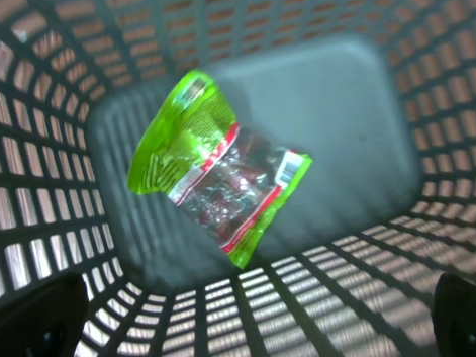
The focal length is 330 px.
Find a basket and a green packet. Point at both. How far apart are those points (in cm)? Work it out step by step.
Basket: at (420, 80), depth ≈ 35.5 cm
Green packet: at (227, 175), depth ≈ 32.1 cm
Gap in the image plane ≈ 23.1 cm
Depth gap = 35.5 − 32.1 = 3.4 cm
Distance = √(gap in the image plane² + depth gap²) = √(23.1² + 3.4²) = 23.3 cm
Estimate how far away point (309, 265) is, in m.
0.318
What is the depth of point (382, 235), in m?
0.341
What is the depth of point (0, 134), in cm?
21.2
